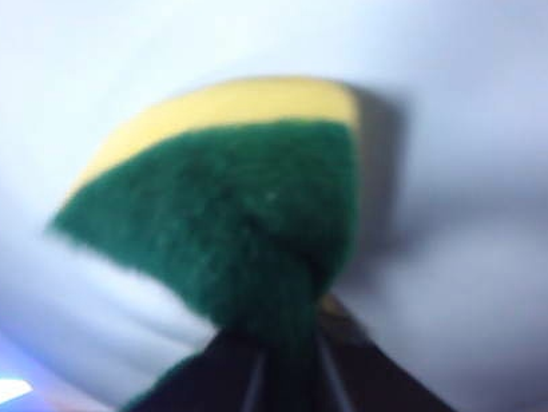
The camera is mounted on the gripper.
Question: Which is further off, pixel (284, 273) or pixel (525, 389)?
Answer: pixel (525, 389)

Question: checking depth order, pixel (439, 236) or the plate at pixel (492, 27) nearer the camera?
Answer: plate at pixel (492, 27)

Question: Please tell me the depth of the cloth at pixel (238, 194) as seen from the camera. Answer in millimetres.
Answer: 134

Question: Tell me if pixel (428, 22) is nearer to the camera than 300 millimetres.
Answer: Yes

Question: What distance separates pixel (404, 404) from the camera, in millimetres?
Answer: 84

